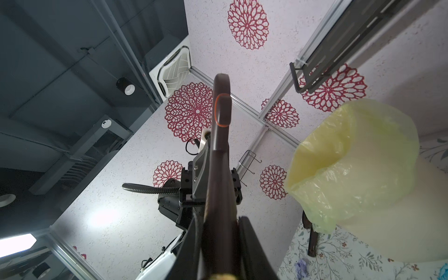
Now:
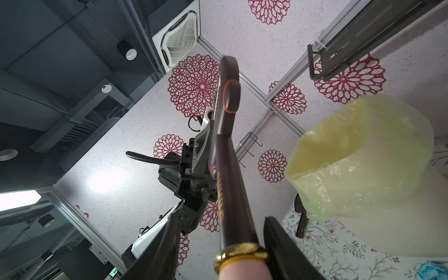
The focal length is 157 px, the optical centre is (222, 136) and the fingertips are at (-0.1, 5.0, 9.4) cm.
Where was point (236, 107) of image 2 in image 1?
[229, 120]
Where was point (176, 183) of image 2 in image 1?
[177, 212]
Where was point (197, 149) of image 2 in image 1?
[197, 171]
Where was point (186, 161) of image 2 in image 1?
[185, 186]
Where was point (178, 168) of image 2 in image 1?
[178, 196]
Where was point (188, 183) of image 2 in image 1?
[189, 211]
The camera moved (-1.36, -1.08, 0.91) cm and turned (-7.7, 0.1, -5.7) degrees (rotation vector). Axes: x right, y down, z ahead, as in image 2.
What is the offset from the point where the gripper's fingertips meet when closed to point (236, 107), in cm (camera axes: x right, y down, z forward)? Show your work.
Same point in image 1: (229, 120)
Lens distortion: small
Corrected for the turn = (229, 120) rotated by (7.7, -0.1, 5.7) degrees = (232, 99)
Disparity in y = 99 - 107 = -8 px, too small to triangulate
Depth ≈ 14.5 cm
Right of the camera ≈ 1.3 cm
Down from the camera ≈ -2.5 cm
From the fingertips = (right, down, depth) - fingertips = (1.3, -2.5, 14.5) - (-0.1, 5.0, 9.4) = (1.4, -7.5, 5.1) cm
Between the fingers? no
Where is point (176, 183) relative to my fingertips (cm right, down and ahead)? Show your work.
Same point in image 1: (177, 212)
Lens distortion: small
Corrected for the turn = (177, 212) rotated by (7.7, -0.1, 5.7) degrees = (173, 183)
Disparity in x = 173 - 176 = -3 px, too small to triangulate
Depth ≈ 33.9 cm
Right of the camera ≈ -10.1 cm
Down from the camera ≈ 9.6 cm
From the fingertips = (right, down, depth) - fingertips = (-10.1, 9.6, 33.9) - (-0.1, 5.0, 9.4) = (-10.0, 4.6, 24.5) cm
Between the fingers? no
